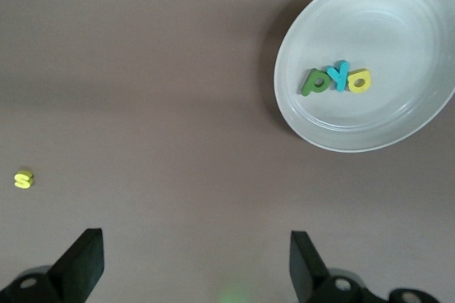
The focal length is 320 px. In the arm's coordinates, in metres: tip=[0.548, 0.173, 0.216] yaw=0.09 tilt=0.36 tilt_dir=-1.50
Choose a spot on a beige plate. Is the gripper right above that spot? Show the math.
Beige plate: pixel (402, 10)
Spot straight below the gripper: (210, 84)
Error right in the picture ≈ 0.193 m
Error up in the picture ≈ 0.082 m
Picture right, in the arm's axes = (cos(yaw), sin(yaw)) = (cos(0.09), sin(0.09)) = (0.996, 0.090)
Picture up, in the arm's axes = (-sin(yaw), cos(yaw)) = (-0.090, 0.996)
Move = error right × picture right + error up × picture up = 0.193 × (0.996, 0.090) + 0.082 × (-0.090, 0.996) = (0.185, 0.099) m
Goal = tip + move = (0.548, 0.173) + (0.185, 0.099) = (0.733, 0.272) m
Length of the move = √(0.185² + 0.099²) = 0.210 m
Lined up (within 0.02 m)? 0.210 ≥ 0.02, so no
